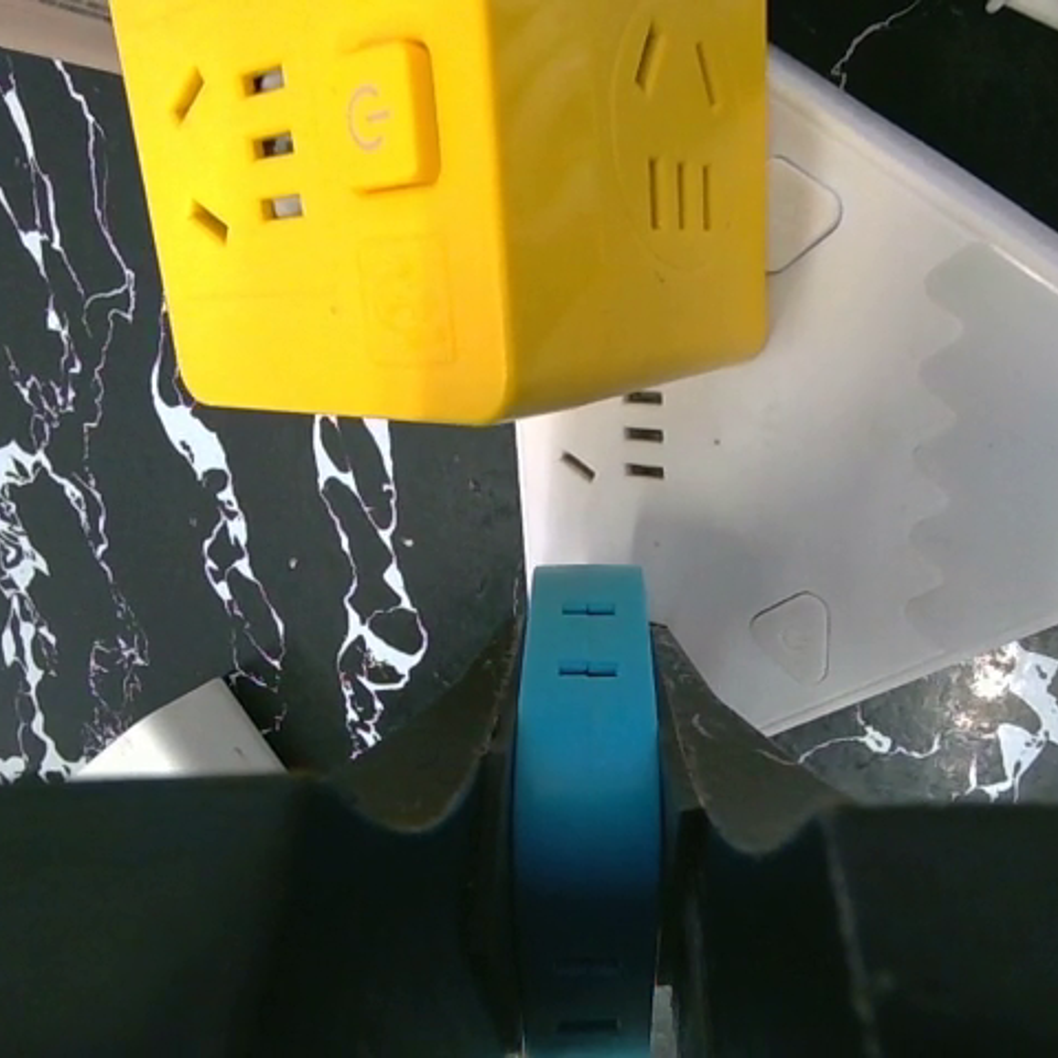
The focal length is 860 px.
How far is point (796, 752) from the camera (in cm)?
19.1
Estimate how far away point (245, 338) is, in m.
0.100
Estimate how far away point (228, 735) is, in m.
0.243
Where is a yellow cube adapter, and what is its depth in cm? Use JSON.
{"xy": [441, 210], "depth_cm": 8.1}
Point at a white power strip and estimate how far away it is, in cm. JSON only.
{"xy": [975, 441], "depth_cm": 11.6}
